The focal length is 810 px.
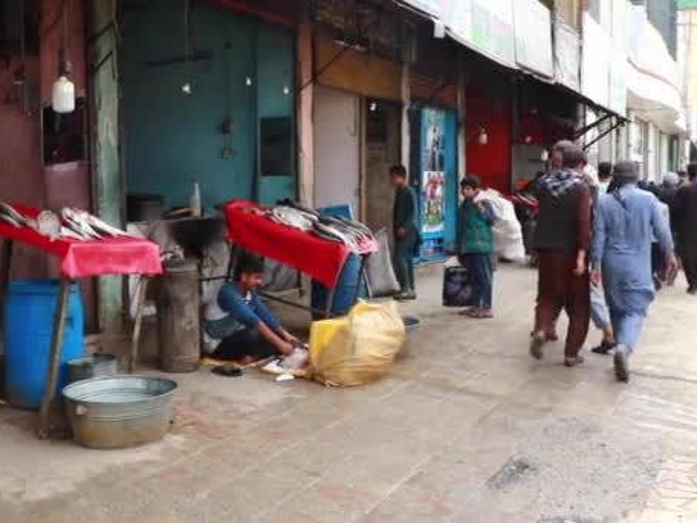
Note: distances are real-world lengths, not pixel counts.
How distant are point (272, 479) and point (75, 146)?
3781 millimetres

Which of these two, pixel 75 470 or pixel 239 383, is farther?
pixel 239 383

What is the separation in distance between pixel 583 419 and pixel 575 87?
29.4ft

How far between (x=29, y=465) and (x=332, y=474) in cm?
165

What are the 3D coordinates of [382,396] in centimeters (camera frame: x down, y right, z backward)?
(100, 26, -601)

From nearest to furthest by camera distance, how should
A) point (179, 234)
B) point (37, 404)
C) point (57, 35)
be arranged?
point (37, 404), point (57, 35), point (179, 234)

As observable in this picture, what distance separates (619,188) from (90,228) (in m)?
4.16

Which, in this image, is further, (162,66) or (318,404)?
(162,66)

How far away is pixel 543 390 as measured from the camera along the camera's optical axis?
6.30 meters

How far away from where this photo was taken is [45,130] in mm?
6997

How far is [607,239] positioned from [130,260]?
12.7 feet

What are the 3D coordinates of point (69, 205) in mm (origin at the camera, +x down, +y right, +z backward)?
(-468, -2335, -6966)

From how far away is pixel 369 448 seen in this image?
16.2 ft

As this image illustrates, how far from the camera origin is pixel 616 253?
662cm

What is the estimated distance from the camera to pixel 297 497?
4196 millimetres

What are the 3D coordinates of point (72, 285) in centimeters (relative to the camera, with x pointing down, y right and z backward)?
(15, -176, -532)

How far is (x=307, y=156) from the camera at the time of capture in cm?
996

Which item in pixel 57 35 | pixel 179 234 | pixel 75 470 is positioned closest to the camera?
pixel 75 470

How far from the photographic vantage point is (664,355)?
7.59 metres

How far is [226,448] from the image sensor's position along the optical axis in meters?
4.89

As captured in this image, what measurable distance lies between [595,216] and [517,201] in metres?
8.04

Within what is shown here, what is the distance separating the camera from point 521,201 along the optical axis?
14670mm

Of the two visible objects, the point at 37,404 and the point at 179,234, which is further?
the point at 179,234
